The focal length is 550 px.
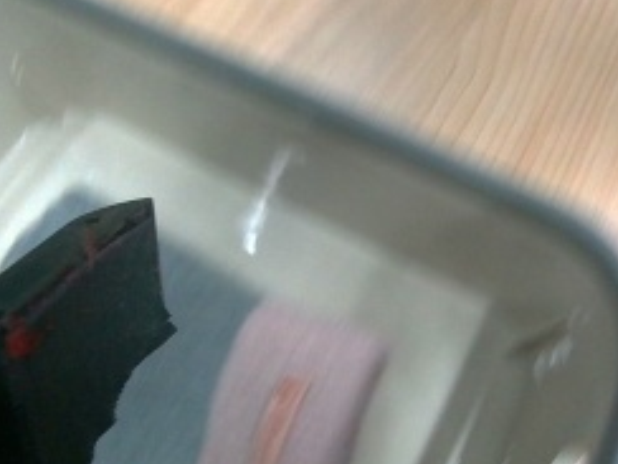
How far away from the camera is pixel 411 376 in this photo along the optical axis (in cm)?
21.5

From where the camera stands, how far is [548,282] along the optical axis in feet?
0.565

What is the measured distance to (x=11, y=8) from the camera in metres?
0.207

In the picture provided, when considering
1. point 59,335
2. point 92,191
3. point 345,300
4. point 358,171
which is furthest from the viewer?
point 92,191

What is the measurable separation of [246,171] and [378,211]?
6.4 centimetres

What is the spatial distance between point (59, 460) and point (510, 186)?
12.4 centimetres

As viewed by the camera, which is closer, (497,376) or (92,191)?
(497,376)

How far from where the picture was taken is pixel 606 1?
0.883ft

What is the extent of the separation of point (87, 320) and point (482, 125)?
218 millimetres

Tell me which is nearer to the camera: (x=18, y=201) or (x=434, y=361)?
(x=434, y=361)

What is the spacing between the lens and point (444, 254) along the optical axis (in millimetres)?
203

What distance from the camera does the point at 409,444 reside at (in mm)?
207

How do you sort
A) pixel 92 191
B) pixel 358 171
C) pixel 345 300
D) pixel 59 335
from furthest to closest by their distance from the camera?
pixel 92 191
pixel 345 300
pixel 358 171
pixel 59 335

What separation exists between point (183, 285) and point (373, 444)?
10.0cm

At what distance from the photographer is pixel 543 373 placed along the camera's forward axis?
197 millimetres

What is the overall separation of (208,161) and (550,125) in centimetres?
15.9

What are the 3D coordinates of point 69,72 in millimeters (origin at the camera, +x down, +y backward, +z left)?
(-66, -233, 98)

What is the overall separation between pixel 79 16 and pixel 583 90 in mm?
220

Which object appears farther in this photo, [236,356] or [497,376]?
[497,376]

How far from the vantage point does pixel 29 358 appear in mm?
64

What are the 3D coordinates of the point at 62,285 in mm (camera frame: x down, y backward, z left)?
(6, -70, 30)

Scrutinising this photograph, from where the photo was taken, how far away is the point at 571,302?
16.7cm

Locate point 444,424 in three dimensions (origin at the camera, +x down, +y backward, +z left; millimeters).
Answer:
(73, -208, -52)
